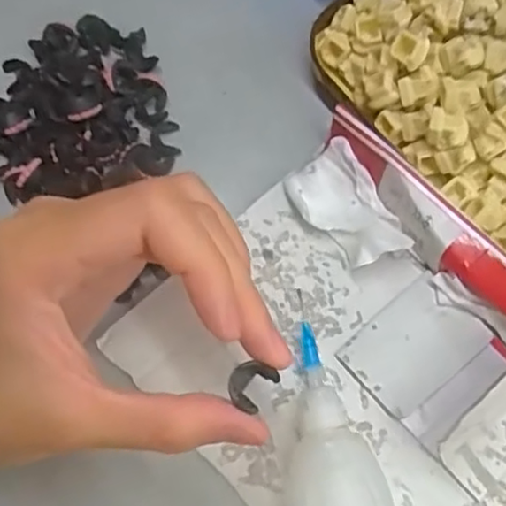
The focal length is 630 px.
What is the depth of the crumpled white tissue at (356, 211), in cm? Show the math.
Edge pixels: (335, 138), (410, 251)
Physical span ≈ 5.5 cm
Span in the image = sqrt((410 - 335)^2 + (251 - 138)^2) = 136 px
Distance = focal length * physical span / span in the image = 630 * 5.5 / 136 = 25.5 cm
